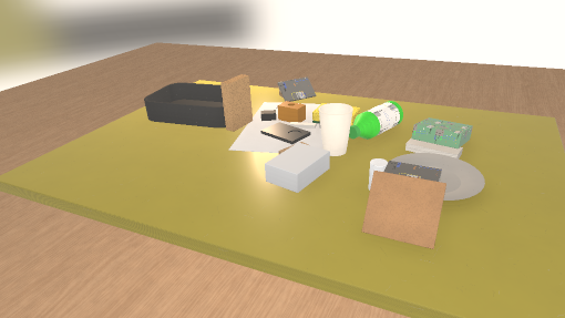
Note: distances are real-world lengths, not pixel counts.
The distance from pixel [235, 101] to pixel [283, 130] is 140 mm.
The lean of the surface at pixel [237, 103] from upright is 0 degrees.
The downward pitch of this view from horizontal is 28 degrees.
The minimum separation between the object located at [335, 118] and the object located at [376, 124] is 17 mm.
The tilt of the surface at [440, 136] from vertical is 12 degrees.
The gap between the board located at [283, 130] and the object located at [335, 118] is 72 mm.
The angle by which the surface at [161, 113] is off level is 90 degrees.
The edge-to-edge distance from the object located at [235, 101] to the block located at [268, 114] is 23 mm.
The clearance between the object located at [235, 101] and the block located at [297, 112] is 69 mm.
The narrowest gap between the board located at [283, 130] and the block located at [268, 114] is 34 mm.
